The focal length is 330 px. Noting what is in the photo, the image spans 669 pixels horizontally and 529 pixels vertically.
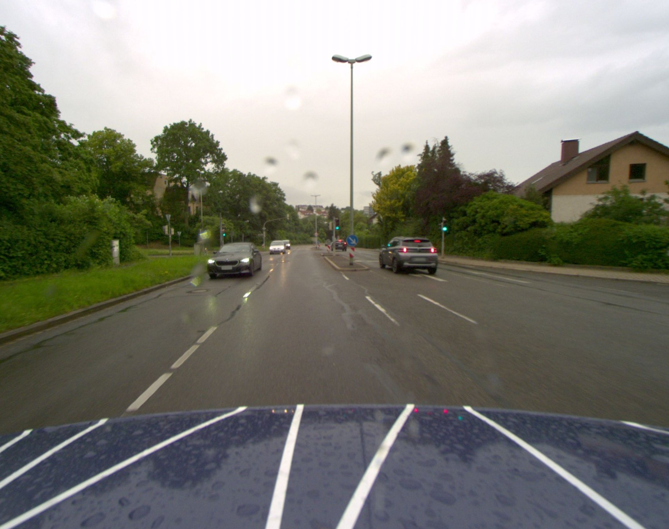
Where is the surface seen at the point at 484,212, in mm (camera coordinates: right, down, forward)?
(9660, -3478, 22464)

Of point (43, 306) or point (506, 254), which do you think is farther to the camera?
point (506, 254)

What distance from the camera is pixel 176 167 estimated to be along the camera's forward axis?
2014 inches

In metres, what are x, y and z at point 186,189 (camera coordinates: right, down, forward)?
(-28.32, -14.23, 58.11)

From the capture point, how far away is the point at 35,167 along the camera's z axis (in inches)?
439

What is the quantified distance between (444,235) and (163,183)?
190ft

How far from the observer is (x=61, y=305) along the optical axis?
259 inches

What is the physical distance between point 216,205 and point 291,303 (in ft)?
210

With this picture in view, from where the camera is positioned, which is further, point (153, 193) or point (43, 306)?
point (153, 193)

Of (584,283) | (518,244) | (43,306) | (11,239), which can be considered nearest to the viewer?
(43,306)

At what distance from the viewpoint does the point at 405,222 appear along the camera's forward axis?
42.5m

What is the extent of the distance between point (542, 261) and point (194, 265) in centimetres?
1809

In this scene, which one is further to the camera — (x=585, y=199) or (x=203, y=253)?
(x=585, y=199)

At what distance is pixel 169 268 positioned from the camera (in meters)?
12.8

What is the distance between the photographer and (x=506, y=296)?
31.8 ft

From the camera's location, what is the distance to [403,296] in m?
9.24

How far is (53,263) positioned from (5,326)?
927 centimetres

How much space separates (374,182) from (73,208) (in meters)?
36.7

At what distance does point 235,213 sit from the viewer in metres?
68.9

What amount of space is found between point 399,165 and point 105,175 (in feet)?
146

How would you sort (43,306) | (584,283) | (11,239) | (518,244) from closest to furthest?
(43,306) < (11,239) < (584,283) < (518,244)

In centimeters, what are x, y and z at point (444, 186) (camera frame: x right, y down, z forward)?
(882, -646, 2750)

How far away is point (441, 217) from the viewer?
28829mm
